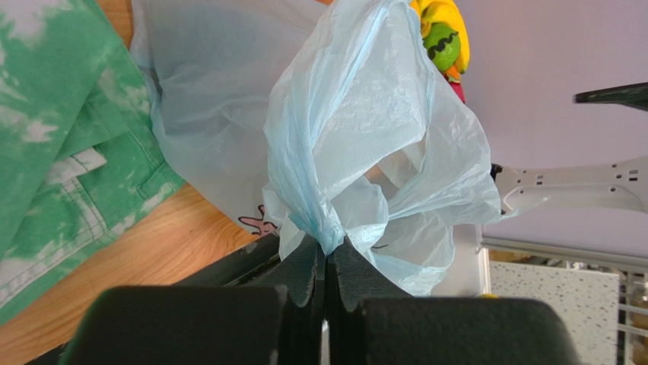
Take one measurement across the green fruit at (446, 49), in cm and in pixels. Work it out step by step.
Actual size ~ 6.3 cm
Opposite edges: (427, 36), (457, 57)
Apparent size = sqrt((457 - 427)**2 + (57 - 36)**2) = 37 px
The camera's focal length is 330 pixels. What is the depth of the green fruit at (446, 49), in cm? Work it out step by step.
Distance = focal length * actual size / apparent size = 330 * 6.3 / 37 = 56.2 cm
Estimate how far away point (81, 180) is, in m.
0.227
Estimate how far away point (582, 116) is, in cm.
70.1
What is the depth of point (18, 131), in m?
0.194
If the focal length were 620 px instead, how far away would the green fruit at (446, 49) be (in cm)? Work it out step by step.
Distance = focal length * actual size / apparent size = 620 * 6.3 / 37 = 105.6 cm
